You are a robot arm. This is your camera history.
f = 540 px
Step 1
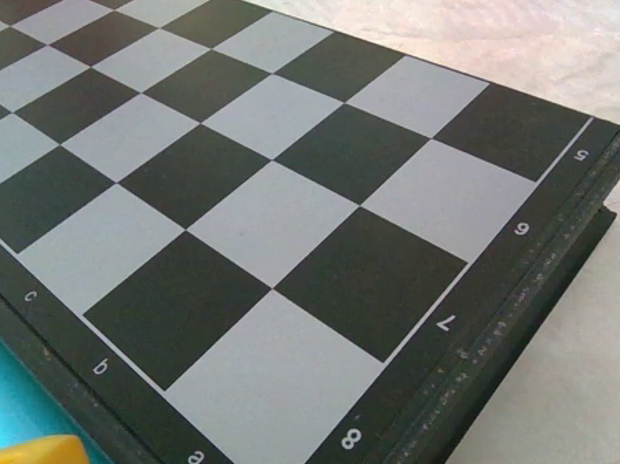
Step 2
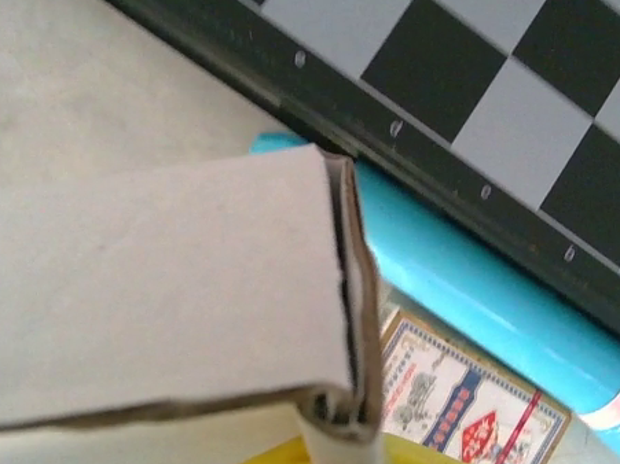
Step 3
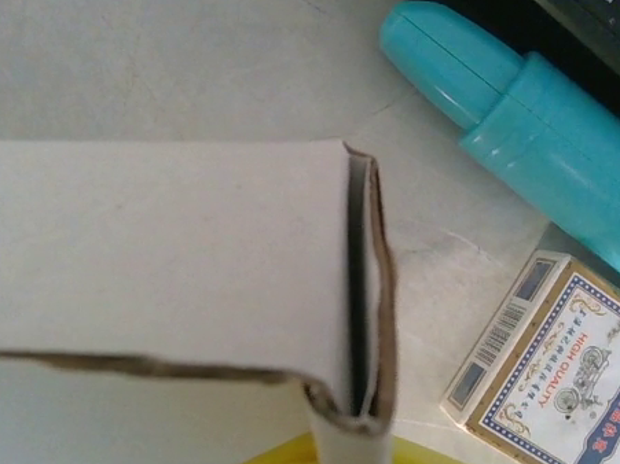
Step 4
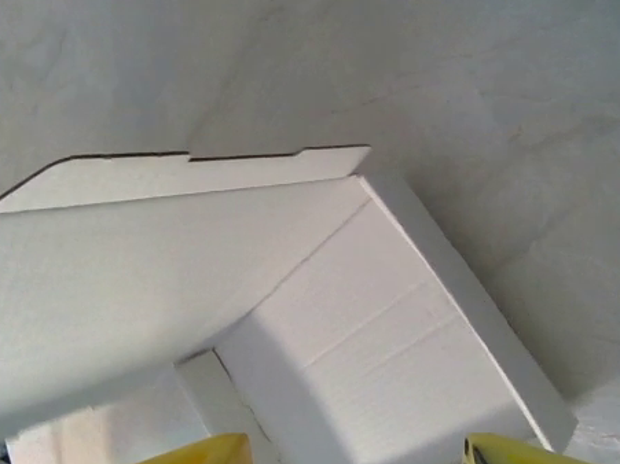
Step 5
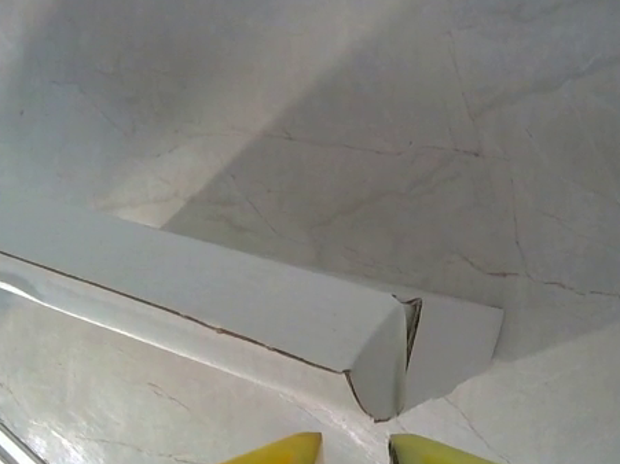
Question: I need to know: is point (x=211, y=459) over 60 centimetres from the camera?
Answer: Nope.

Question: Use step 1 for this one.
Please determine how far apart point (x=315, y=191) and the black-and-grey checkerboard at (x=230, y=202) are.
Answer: Approximately 2.9 centimetres.

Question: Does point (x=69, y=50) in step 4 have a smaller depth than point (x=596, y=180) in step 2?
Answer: Nope.

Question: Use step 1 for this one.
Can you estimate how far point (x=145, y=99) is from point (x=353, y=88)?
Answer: Approximately 8.7 centimetres.

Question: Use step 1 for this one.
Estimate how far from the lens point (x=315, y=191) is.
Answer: Approximately 17.9 centimetres.

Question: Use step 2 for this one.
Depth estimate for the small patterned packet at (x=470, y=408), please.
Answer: Approximately 20.8 centimetres.

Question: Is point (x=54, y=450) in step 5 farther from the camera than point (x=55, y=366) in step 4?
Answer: Yep.

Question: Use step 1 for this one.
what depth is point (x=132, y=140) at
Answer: Approximately 21.3 centimetres.

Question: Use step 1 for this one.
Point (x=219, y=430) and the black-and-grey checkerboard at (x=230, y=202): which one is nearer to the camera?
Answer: Point (x=219, y=430).

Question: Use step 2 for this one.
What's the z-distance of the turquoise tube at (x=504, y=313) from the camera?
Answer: Approximately 19.7 centimetres.

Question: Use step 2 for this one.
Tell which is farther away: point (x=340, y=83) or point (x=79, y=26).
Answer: Point (x=79, y=26).

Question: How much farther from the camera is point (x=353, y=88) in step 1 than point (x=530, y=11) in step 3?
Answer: 8.6 centimetres.

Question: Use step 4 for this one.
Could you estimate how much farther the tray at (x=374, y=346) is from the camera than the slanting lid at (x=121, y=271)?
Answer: Approximately 9.2 centimetres.

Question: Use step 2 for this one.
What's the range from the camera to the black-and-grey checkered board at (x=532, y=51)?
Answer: Approximately 19.2 centimetres.

